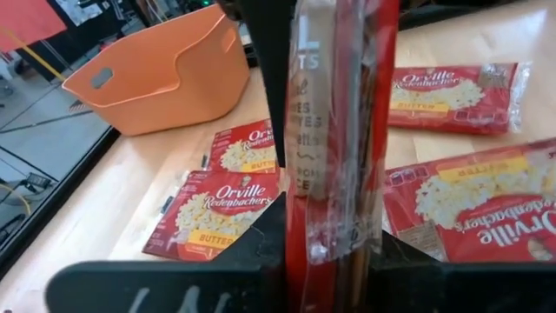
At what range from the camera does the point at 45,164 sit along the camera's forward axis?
8.716 ft

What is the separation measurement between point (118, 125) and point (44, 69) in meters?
5.340

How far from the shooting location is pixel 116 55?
0.526 meters

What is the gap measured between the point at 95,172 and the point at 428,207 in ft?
1.600

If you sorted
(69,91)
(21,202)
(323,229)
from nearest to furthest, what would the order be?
(323,229) < (69,91) < (21,202)

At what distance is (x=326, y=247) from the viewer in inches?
2.38

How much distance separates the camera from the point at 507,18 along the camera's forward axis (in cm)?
37.5

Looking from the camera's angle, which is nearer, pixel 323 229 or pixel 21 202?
pixel 323 229

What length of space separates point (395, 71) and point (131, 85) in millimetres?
481

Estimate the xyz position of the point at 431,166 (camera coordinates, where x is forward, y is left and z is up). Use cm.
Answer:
(23.6, -12.7, -0.6)

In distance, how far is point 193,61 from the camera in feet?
1.188

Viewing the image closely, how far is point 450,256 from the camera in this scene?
0.182 metres

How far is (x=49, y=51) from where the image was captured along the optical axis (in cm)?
406.4

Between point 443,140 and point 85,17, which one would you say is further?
point 85,17

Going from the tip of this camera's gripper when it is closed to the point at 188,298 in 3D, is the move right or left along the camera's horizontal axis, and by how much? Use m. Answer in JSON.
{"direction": "left", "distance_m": 0.022}

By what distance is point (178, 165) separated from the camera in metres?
0.392

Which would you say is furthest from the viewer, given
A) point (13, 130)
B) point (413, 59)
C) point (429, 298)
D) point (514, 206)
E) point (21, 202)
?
point (13, 130)

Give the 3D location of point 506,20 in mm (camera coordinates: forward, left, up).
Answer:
(374, -303, 186)

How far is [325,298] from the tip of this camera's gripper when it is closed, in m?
0.048

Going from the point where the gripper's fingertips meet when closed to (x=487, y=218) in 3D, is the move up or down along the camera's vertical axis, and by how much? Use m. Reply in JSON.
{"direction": "down", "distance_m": 0.021}

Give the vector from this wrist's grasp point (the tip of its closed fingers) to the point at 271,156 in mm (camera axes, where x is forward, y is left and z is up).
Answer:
(205, 20, 23)

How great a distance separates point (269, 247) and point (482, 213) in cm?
19.4

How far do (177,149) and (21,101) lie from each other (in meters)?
5.312

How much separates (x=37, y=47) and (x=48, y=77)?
23.62 inches

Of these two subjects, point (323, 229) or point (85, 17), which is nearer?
point (323, 229)

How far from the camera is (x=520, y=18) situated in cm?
36.8

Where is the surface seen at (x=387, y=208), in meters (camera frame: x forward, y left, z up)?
(0.229, -0.087, -0.040)
